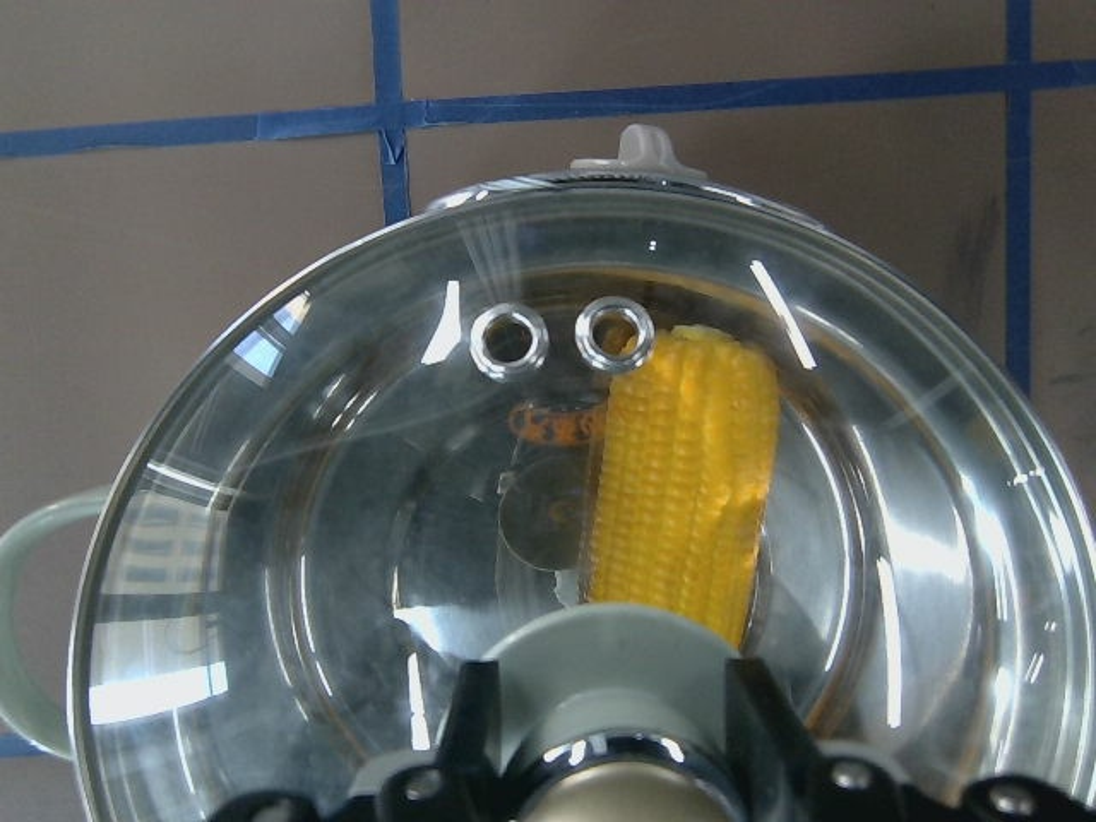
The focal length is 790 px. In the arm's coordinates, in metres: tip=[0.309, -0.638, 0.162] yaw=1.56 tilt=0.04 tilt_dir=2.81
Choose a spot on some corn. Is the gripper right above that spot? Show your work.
Corn: pixel (685, 464)
Going straight down, the gripper lands at: (612, 703)
Gap right in the image: about 0.026 m
Gap up in the image: about 0.040 m
Image right, in the arm's axes = (cos(yaw), sin(yaw)) = (cos(1.56), sin(1.56)) = (0.011, 1.000)
Image up, in the arm's axes = (-sin(yaw), cos(yaw)) = (-1.000, 0.011)
Move = gap right * image right + gap up * image up = 0.026 * (0.011, 1.000) + 0.040 * (-1.000, 0.011) = (-0.040, 0.026) m
Goal = tip + move = (0.309, -0.638) + (-0.040, 0.026) = (0.269, -0.612) m
Length of the move = sqrt((-0.040)^2 + 0.026^2) = 0.048 m
Lined up (within 0.02 m)? 0.048 >= 0.02, so no
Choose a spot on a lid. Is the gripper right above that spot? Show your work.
Lid: pixel (310, 567)
Going straight down, the gripper lands at: (612, 703)
Gap right in the image: about -0.087 m
Gap up in the image: about 0.007 m
Image right, in the arm's axes = (cos(yaw), sin(yaw)) = (cos(1.56), sin(1.56)) = (0.011, 1.000)
Image up, in the arm's axes = (-sin(yaw), cos(yaw)) = (-1.000, 0.011)
Move = gap right * image right + gap up * image up = -0.087 * (0.011, 1.000) + 0.007 * (-1.000, 0.011) = (-0.008, -0.087) m
Goal = tip + move = (0.309, -0.638) + (-0.008, -0.087) = (0.301, -0.725) m
Length of the move = sqrt((-0.008)^2 + (-0.087)^2) = 0.087 m
Lined up (within 0.02 m)? 0.087 >= 0.02, so no
